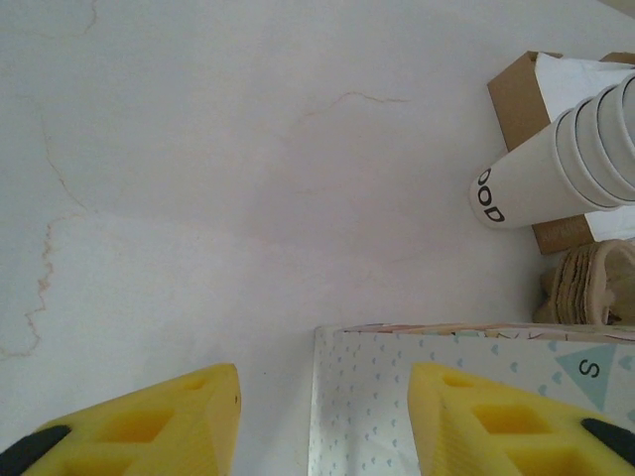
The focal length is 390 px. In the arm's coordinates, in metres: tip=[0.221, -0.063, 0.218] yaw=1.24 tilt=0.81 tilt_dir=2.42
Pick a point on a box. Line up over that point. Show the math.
Box: pixel (514, 89)
Where the gripper would land: (220, 364)
Offset right in the picture ≈ 0.286 m
Offset up in the picture ≈ 0.273 m
Picture right, in the arm's axes = (cos(yaw), sin(yaw)) = (cos(1.24), sin(1.24)) = (0.325, 0.946)
Picture up, in the arm's axes = (-sin(yaw), cos(yaw)) = (-0.946, 0.325)
Move = offset right * picture right + offset up * picture up = 0.286 * (0.325, 0.946) + 0.273 * (-0.946, 0.325) = (-0.165, 0.359) m
Goal = tip + move = (0.221, -0.063) + (-0.165, 0.359) = (0.056, 0.296) m
Length of the move = sqrt((-0.165)^2 + 0.359^2) = 0.395 m
Lined up before moving (within 0.02 m)? 0.395 >= 0.02, so no
